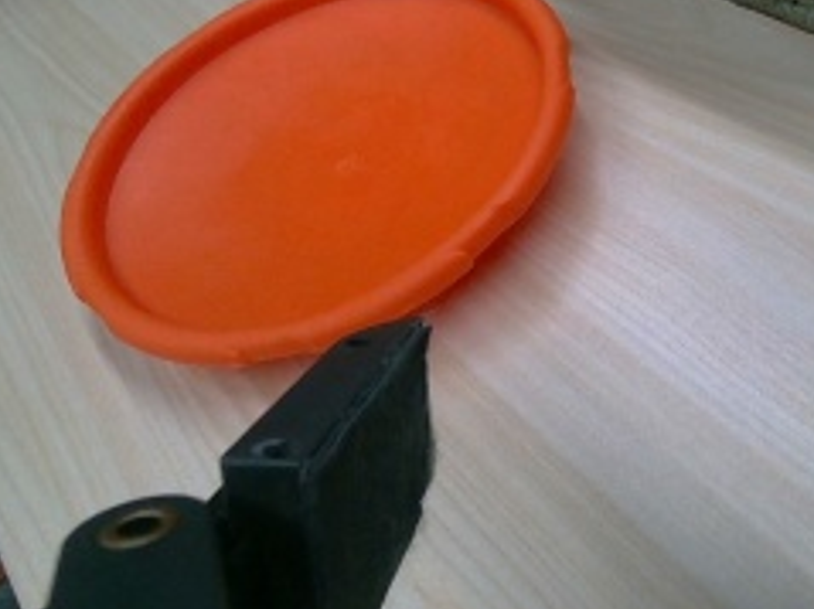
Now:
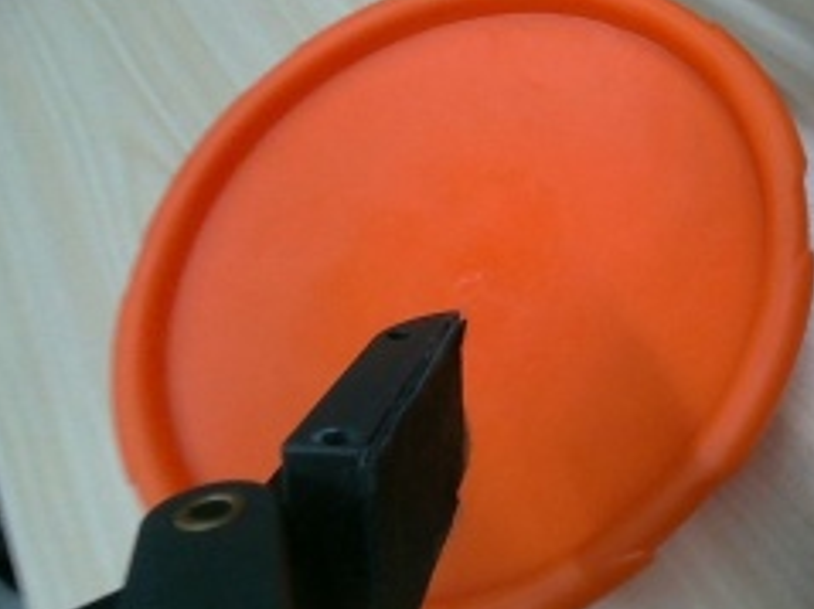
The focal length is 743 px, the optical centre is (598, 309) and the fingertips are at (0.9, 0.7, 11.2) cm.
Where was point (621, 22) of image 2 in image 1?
out of view
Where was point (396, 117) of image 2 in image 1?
[280, 68]
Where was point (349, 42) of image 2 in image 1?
[240, 18]
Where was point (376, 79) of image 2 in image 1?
[262, 45]
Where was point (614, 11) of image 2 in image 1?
out of view
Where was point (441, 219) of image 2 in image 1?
[323, 128]
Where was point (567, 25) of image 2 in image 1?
out of view
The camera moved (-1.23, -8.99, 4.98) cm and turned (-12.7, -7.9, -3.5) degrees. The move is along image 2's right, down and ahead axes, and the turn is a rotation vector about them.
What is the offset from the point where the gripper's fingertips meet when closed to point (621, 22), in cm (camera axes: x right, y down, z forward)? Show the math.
Match in image 1: out of view, so can't triangulate
Depth ≈ 16.6 cm
Right of the camera = (x − centre x) × depth / focal length = (621 − 598) × 16.6 / 743 = 0.5 cm
Down from the camera = (y − centre y) × depth / focal length = (22 − 309) × 16.6 / 743 = -6.4 cm
Offset = (right, down, depth) − fingertips = (0.5, -6.4, 16.6) − (0.9, 0.7, 11.2) = (-0.4, -7.1, 5.4) cm
Between the fingers? no
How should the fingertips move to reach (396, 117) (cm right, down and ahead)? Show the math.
Match in image 1: (280, 68)
Lens distortion: small
Corrected for the turn = (280, 68) rotated by (12.7, 7.9, 3.5) degrees = (390, -132)
Parallax in y = -132 − 117 = -249 px
Pixels from centre = -132 − 309 = -441 px
Depth = (focal length × move down − pixels from centre × move ahead) / parallax = (743 × (-8.99) − (-441) × 4.98) / (-249) = (-6679.57 − (-2196.18)) / (-249) = -4483.39 / (-249) = 18.0 cm
Right of the camera = (x − centre x) × depth / focal length = (396 − 598) × 18.0 / 743 = -4.9 cm
Down from the camera = (y − centre y) × depth / focal length = (117 − 309) × 18.0 / 743 = -4.7 cm
Offset = (right, down, depth) − fingertips = (-4.9, -4.7, 18.0) − (0.9, 0.7, 11.2) = (-5.8, -5.4, 6.8) cm
Between the fingers? no
